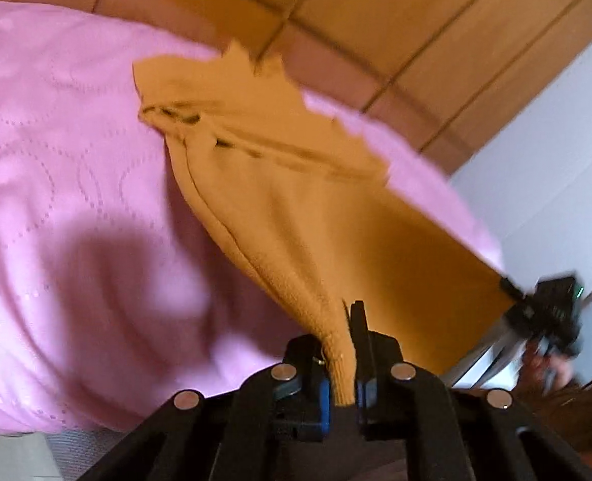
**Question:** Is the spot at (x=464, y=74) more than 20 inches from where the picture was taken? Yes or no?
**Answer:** Yes

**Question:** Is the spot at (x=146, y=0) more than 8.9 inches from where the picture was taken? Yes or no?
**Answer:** Yes

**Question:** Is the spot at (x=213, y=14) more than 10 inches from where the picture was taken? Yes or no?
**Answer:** Yes

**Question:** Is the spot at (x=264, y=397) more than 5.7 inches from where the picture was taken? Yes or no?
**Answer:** No

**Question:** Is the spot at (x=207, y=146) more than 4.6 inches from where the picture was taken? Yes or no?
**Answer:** Yes

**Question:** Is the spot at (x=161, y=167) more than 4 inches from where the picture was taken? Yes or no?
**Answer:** Yes

